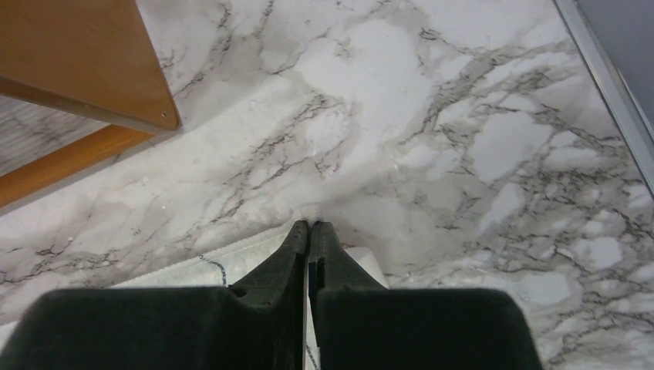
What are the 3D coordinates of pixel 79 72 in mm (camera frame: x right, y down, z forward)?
(-126, -58, 166)

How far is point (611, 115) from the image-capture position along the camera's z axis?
0.734ft

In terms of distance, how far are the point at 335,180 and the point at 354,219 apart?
0.031m

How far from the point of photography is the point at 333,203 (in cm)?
24.3

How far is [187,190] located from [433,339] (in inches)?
9.96

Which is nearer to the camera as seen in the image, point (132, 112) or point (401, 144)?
point (132, 112)

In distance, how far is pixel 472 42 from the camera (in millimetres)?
233

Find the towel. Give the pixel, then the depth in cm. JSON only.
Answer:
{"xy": [231, 257], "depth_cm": 25.0}

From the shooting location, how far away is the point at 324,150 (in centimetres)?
24.3

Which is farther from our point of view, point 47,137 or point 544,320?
point 47,137

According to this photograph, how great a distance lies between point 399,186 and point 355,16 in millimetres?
127

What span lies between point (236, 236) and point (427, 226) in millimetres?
140

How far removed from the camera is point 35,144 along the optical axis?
266mm

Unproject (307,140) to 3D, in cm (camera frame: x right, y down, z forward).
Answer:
(-1.6, -3.4, 24.5)

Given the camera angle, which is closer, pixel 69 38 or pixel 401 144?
pixel 69 38

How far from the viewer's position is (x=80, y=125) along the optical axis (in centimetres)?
26.1

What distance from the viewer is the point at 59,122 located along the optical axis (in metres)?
0.263

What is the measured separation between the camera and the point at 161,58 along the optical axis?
0.843 feet
